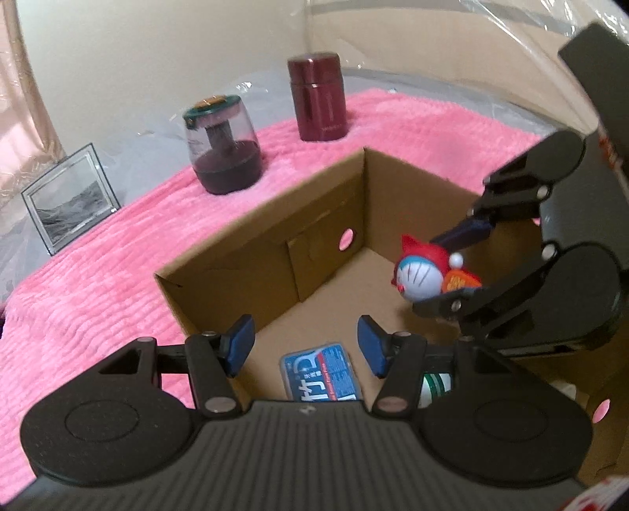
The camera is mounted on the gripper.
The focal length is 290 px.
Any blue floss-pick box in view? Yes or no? yes
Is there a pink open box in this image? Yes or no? no
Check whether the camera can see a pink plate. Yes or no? no
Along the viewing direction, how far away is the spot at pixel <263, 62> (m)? 1.152 m
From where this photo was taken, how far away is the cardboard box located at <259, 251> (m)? 0.226 m
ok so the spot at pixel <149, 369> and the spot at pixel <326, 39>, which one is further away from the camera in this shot the spot at pixel <326, 39>
